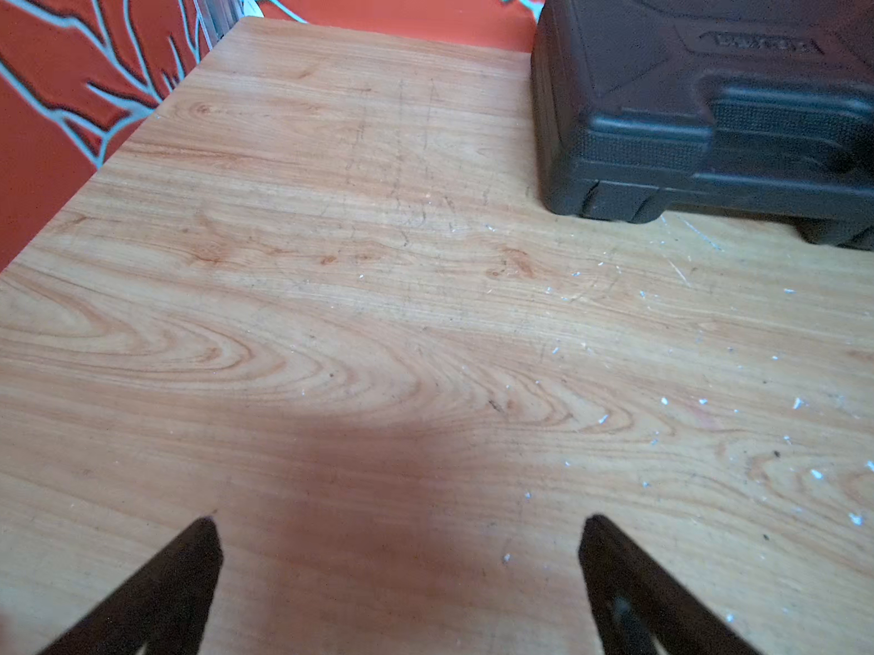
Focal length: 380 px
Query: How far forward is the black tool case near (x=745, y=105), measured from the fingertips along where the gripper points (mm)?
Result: Around 175 mm forward.
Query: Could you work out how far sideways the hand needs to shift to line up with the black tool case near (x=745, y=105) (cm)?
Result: Maybe 19.4 cm right.
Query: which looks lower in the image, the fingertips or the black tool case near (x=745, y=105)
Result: In the image, the fingertips appear lower than the black tool case near (x=745, y=105).
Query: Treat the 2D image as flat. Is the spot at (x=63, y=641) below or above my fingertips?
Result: The spot at (x=63, y=641) appears below the fingertips in the 2D image.
